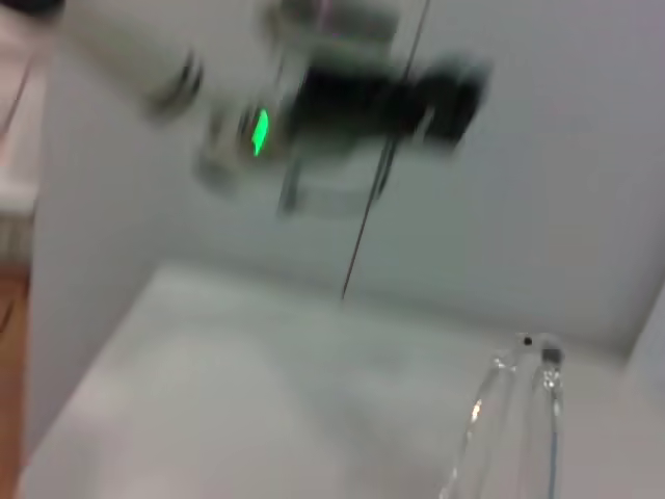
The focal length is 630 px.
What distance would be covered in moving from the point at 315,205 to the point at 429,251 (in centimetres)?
12.8

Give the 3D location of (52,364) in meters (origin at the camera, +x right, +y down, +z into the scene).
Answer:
(-0.312, 0.123, 0.690)

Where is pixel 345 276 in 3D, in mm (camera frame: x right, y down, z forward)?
(6, 26, 659)

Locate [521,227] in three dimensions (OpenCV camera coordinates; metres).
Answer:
(0.186, -0.024, 0.646)

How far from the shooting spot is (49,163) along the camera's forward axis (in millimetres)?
603

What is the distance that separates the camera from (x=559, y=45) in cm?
58.5

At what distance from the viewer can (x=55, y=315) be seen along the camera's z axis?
66.6 cm

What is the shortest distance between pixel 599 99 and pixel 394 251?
0.796 feet

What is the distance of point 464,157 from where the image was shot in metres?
0.620

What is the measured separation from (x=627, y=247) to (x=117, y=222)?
52.0 centimetres

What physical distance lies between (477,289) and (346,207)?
16.8 cm

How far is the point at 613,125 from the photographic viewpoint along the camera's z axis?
613mm

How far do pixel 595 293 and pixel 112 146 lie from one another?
515 millimetres

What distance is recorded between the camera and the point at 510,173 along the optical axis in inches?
24.70

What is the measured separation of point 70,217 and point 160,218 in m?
0.087

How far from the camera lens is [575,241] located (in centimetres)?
65.5

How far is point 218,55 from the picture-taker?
56.0cm

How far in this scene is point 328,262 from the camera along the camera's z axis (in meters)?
0.650
